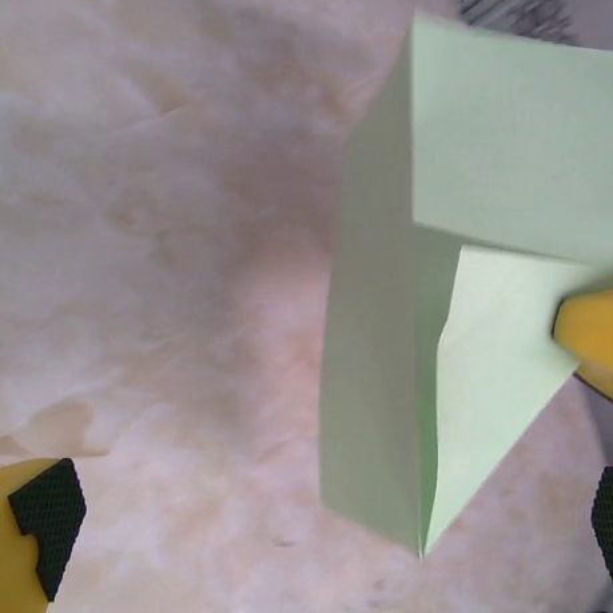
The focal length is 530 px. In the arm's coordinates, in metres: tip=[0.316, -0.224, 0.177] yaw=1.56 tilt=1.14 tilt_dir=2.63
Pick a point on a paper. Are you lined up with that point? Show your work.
Paper: at (502, 199)
Going straight down, the gripper lands at: (22, 521)
Error right in the image ≈ 0.074 m
Error up in the image ≈ 0.101 m
Image right, in the arm's axes = (cos(yaw), sin(yaw)) = (cos(1.56), sin(1.56)) = (0.011, 1.000)
Image up, in the arm's axes = (-sin(yaw), cos(yaw)) = (-1.000, 0.011)
Move = error right × image right + error up × image up = 0.074 × (0.011, 1.000) + 0.101 × (-1.000, 0.011) = (-0.100, 0.075) m
Target = tip + move = (0.316, -0.224) + (-0.100, 0.075) = (0.216, -0.149) m
Length of the move = √((-0.100)² + 0.075²) = 0.125 m
Lined up (within 0.02 m)? 0.125 ≥ 0.02, so no
